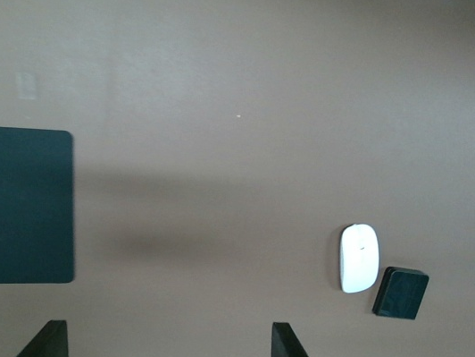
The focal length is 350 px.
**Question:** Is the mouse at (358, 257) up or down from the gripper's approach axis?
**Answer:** Down

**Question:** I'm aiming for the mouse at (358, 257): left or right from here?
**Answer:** right

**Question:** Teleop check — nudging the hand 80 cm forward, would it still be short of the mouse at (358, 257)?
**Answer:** No

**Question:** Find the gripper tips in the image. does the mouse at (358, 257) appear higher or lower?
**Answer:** Higher

